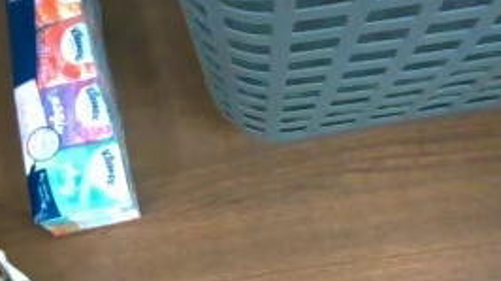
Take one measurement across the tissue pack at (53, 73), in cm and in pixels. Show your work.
Actual span: about 7.3 cm
Edges: (14, 82), (107, 63)
Span in the image = sqrt((107 - 14)^2 + (82 - 63)^2) = 95 px
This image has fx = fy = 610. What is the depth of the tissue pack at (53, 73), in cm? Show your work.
Depth = focal length * actual span / span in the image = 610 * 7.3 / 95 = 46.9 cm
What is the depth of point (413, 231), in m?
0.485
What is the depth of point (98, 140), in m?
0.460
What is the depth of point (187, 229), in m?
0.497
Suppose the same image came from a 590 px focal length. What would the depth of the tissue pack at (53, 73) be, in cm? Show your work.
Depth = focal length * actual span / span in the image = 590 * 7.3 / 95 = 45.3 cm
